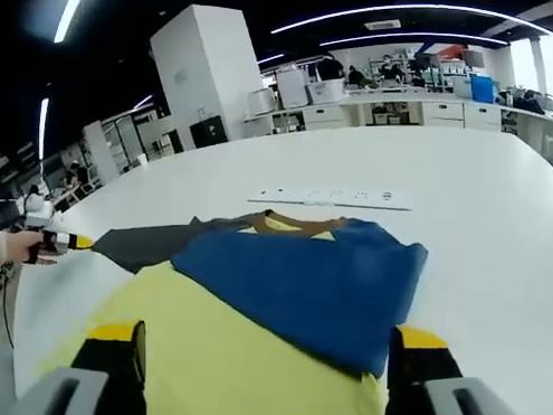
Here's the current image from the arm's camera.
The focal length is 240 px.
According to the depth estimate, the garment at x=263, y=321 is 190mm from the camera.
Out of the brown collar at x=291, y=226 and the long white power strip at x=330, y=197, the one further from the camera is the long white power strip.
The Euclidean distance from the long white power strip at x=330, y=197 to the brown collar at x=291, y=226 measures 95mm.
